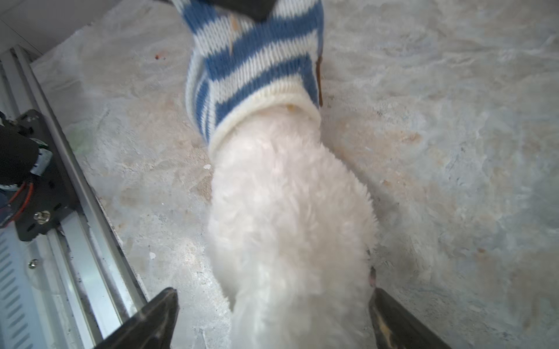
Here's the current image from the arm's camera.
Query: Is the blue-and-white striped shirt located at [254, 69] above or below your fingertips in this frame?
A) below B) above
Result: B)
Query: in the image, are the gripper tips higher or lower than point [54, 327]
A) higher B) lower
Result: A)
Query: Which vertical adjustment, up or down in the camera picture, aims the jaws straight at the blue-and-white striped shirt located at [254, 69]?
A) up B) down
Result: A)
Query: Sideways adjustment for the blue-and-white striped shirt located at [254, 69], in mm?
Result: 7 mm left
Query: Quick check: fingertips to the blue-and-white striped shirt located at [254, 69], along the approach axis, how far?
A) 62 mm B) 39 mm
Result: A)
